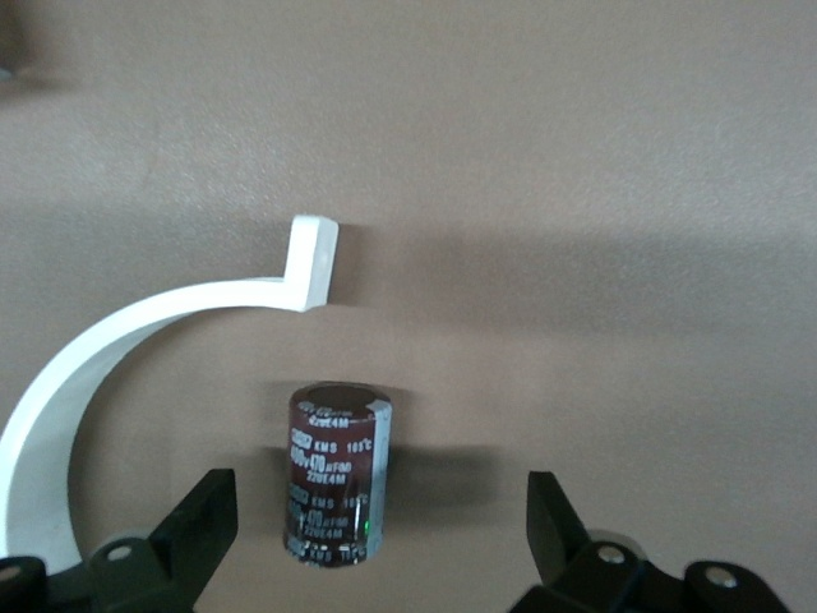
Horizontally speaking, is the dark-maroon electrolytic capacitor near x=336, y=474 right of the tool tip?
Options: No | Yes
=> No
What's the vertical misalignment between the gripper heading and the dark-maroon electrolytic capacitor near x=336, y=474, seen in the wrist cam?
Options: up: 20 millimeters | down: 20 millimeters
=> up: 20 millimeters
